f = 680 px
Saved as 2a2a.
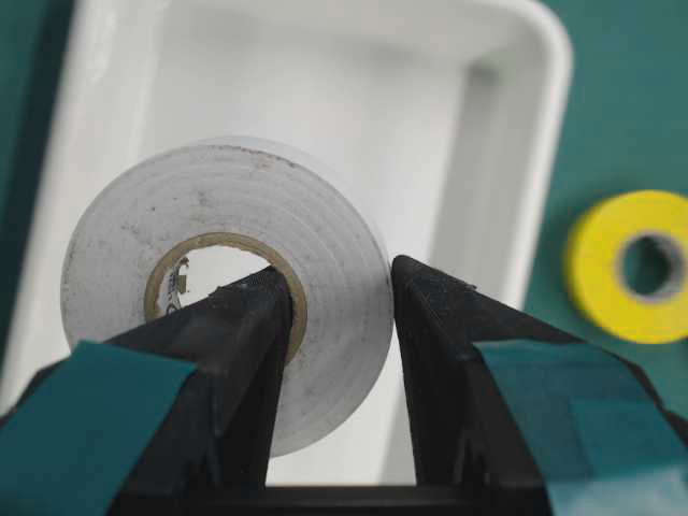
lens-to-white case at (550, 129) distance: 313 millimetres
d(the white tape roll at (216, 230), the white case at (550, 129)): 215 millimetres
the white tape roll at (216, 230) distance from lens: 146 millimetres
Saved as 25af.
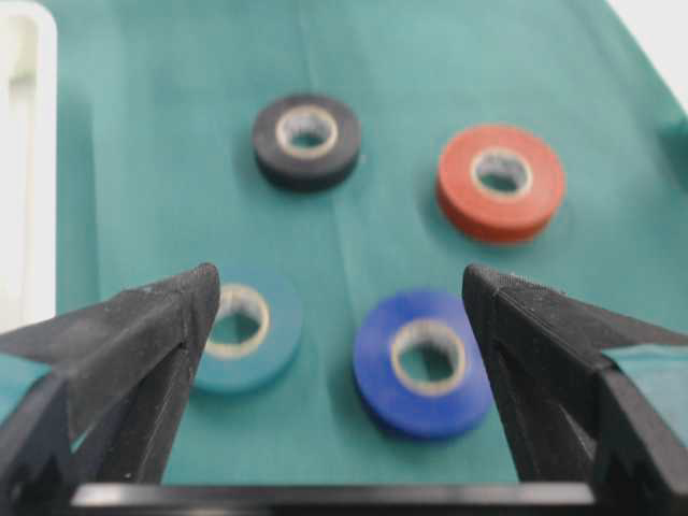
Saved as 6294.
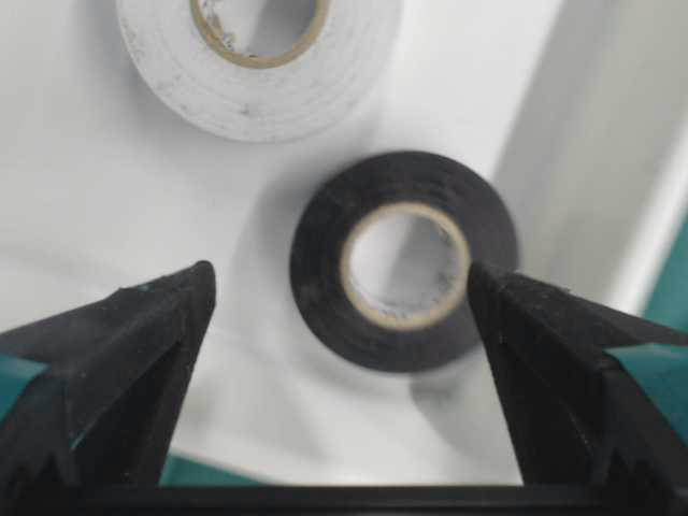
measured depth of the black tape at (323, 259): 194 millimetres
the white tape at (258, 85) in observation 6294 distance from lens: 185 millimetres
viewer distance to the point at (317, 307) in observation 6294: 196 millimetres
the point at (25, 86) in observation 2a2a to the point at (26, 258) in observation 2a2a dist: 88 millimetres
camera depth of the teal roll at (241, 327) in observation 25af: 359 millimetres
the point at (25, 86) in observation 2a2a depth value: 350 millimetres
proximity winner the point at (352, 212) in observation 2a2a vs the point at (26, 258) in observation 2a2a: The point at (352, 212) in observation 2a2a
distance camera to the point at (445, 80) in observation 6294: 205 millimetres
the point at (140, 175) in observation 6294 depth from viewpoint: 209 millimetres
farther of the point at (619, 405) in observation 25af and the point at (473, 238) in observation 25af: The point at (473, 238) in observation 25af
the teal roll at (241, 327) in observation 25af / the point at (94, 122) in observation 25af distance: 179 millimetres
